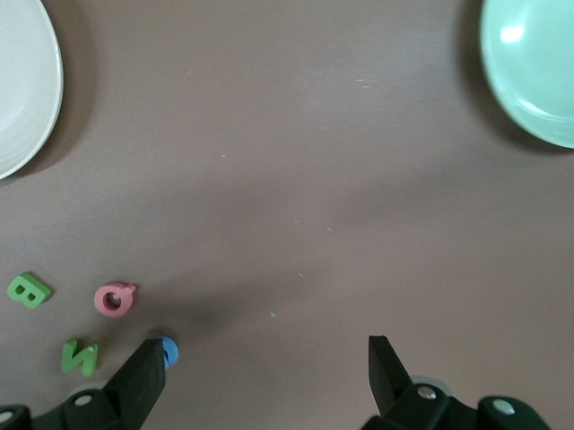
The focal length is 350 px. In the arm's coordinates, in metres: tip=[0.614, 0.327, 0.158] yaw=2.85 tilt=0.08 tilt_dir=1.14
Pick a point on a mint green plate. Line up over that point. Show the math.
Mint green plate: pixel (526, 35)
Spot straight below the gripper: (277, 247)
Offset right in the image: about 0.204 m
Offset up in the image: about 0.179 m
Image right, in the arm's axes = (cos(yaw), sin(yaw)) = (cos(2.85), sin(2.85)) = (-0.958, 0.287)
Image up, in the arm's axes = (-sin(yaw), cos(yaw)) = (-0.287, -0.958)
Move = offset right * image right + offset up * image up = 0.204 * (-0.958, 0.287) + 0.179 * (-0.287, -0.958) = (-0.247, -0.113) m
Goal = tip + move = (0.614, 0.327) + (-0.247, -0.113) = (0.367, 0.214) m
Length of the move = sqrt((-0.247)^2 + (-0.113)^2) = 0.272 m
Already lined up (within 0.02 m)? 0.272 >= 0.02, so no
